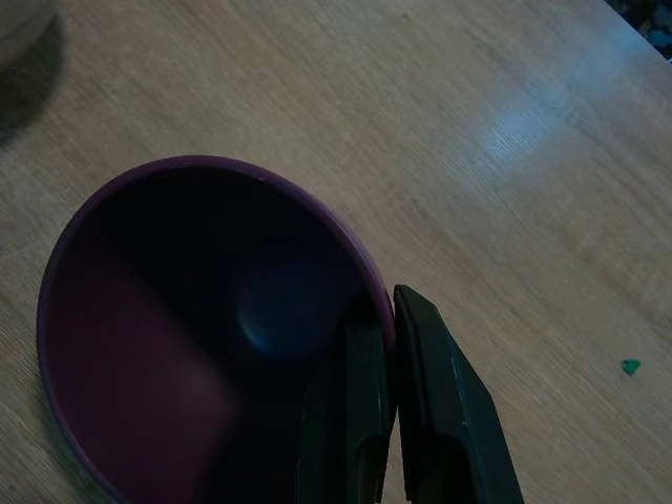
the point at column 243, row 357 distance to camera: 15cm
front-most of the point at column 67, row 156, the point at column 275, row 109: The point at column 67, row 156
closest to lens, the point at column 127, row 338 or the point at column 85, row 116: The point at column 127, row 338
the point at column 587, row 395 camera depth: 23cm
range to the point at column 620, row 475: 22cm
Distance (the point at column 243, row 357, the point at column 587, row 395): 20cm
